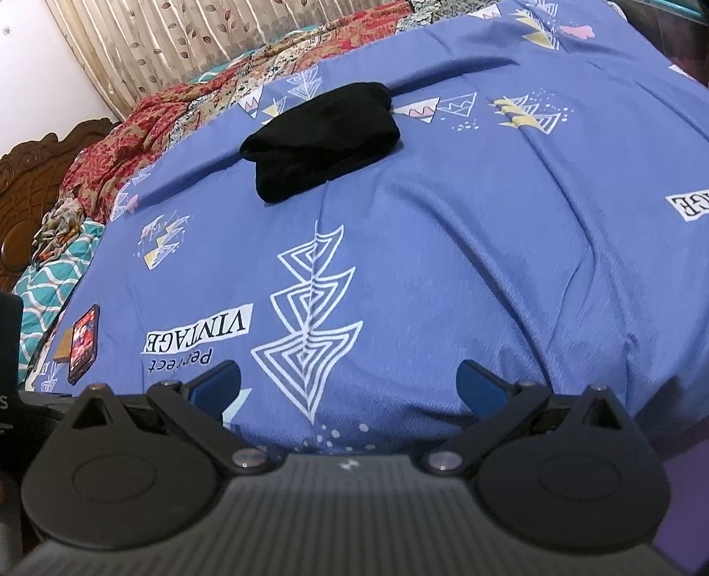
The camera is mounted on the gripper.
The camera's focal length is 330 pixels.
Question: Point to a phone, then give the depth in centimetres. If something is missing from the image, reply "not visible".
Answer: (83, 344), 41.8 cm

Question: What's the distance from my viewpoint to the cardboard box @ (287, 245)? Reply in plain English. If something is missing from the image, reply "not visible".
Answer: not visible

Question: How far apart, point to point, are pixel (255, 298) and pixel (598, 187)? Reply in plain English.
Answer: Roughly 33.8 cm.

Question: which one closer to camera, pixel (161, 428) or pixel (338, 1)? Reply in plain English.
Answer: That would be pixel (161, 428).

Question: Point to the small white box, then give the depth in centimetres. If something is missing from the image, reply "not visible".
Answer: not visible

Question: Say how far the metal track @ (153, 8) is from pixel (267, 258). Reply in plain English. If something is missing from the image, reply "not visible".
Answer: not visible

Question: Where in the image do you see the bedsheet, and how far from the camera (in centimetres)? If something is missing from the image, reply "not visible".
Answer: (486, 266), 20.9 cm

